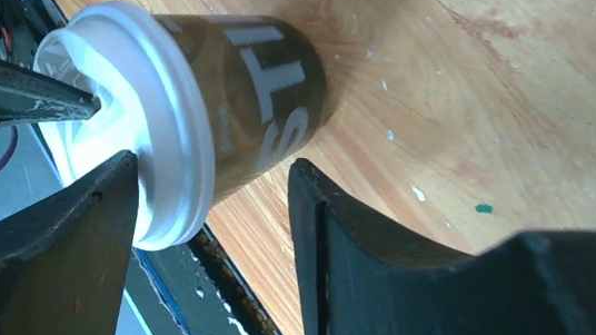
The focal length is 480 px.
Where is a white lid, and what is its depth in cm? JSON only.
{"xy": [112, 43], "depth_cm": 14.7}
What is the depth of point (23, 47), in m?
0.440
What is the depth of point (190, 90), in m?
0.142
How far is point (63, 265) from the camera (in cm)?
8.7
